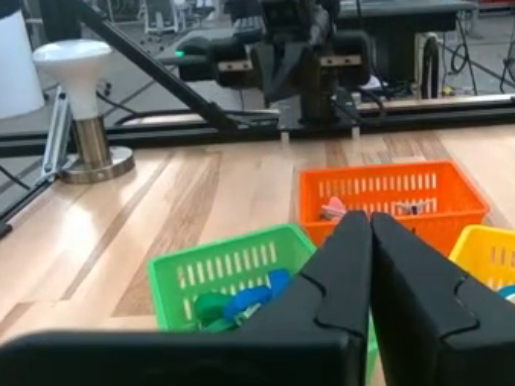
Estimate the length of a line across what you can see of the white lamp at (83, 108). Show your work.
True size ≈ 18.2 cm
Edges: (69, 40), (98, 181)
Size in the image = sqrt((98 - 69)^2 + (181 - 40)^2) = 144 px
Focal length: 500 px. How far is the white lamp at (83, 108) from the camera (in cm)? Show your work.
Distance from the camera = focal length * true size / size in the image = 500 * 18.2 / 144 = 63.2 cm
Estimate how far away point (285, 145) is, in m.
0.737
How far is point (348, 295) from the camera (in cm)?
6.8
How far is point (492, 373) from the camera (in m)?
0.045
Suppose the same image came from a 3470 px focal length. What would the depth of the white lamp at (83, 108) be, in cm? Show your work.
Distance from the camera = focal length * true size / size in the image = 3470 * 18.2 / 144 = 438.6 cm
